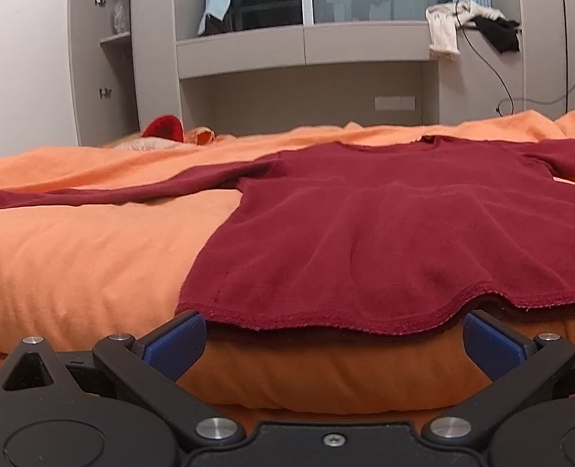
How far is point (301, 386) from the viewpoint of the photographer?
0.221 m

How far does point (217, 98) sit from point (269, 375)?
2.523 meters

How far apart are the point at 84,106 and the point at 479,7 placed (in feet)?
7.403

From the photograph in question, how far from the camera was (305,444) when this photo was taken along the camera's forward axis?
60mm

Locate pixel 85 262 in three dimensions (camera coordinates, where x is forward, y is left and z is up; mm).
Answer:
(264, 148, -22)

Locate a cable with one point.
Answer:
[507,90]

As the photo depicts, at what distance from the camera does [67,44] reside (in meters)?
1.755

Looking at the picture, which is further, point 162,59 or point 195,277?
point 162,59

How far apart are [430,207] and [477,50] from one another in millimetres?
1844

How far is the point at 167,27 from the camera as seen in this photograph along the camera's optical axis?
189.3 centimetres

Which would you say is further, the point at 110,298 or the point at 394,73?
the point at 394,73

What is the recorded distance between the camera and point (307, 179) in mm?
474

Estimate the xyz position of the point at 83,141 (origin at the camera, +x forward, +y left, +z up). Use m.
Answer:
(1.999, 1.163, 0.496)

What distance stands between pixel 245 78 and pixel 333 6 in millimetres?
832

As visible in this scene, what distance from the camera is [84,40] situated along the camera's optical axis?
73.59 inches

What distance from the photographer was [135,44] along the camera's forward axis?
1.944 metres

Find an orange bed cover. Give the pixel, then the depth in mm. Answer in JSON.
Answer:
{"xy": [37, 250], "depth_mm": 272}

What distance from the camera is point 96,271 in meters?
0.258

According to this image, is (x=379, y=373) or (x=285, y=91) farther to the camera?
(x=285, y=91)
